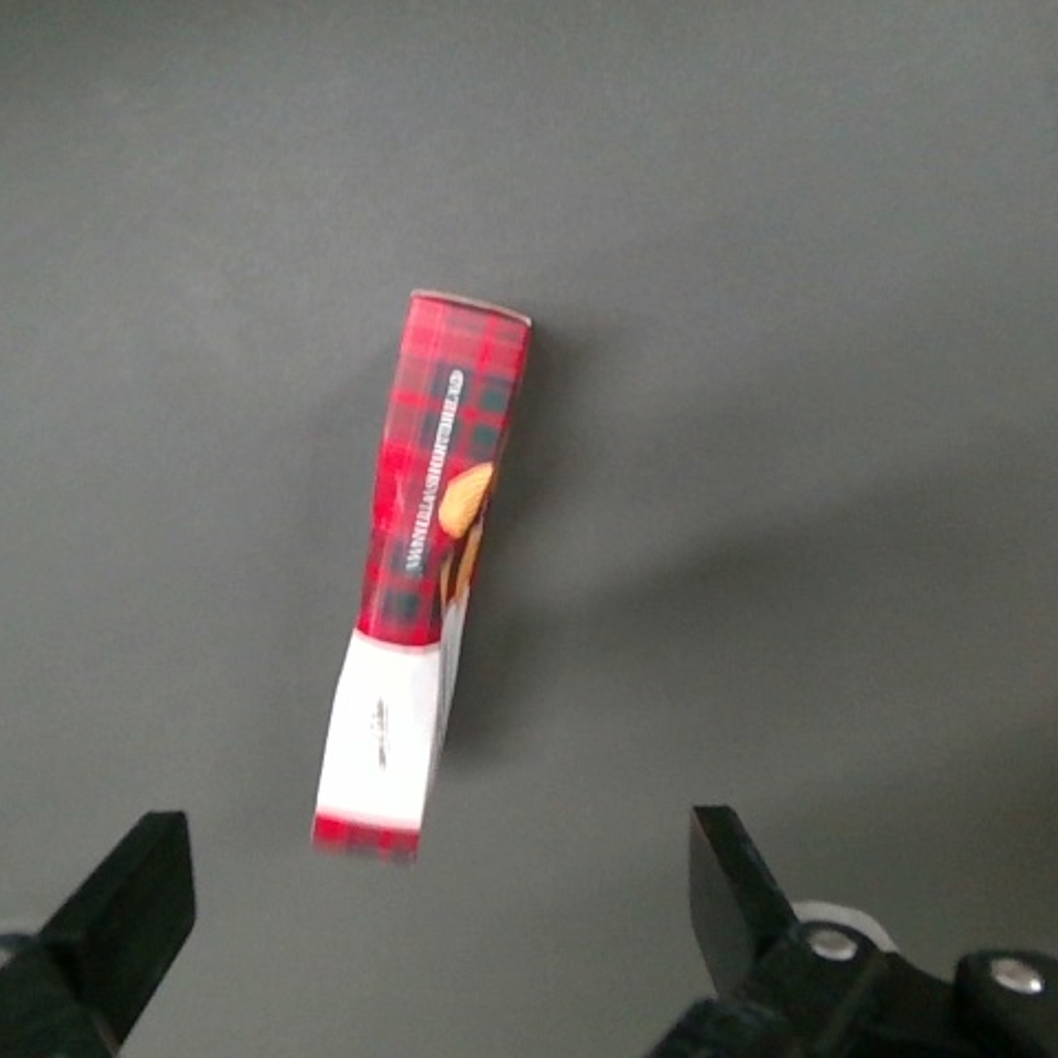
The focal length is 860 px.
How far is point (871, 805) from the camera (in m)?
0.435
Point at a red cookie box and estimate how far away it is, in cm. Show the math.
Position in the image: (424, 574)
Endpoints: (363, 852), (472, 303)
Size in pixels = √((472 − 363)² + (852 − 303)²) = 560 px
Physical size ≈ 20.2 cm
Distance from the camera = focal length × physical size ÷ size in pixels = 860 × 20.2 ÷ 560 = 31.0 cm
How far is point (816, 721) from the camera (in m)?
0.424
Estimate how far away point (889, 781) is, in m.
0.431
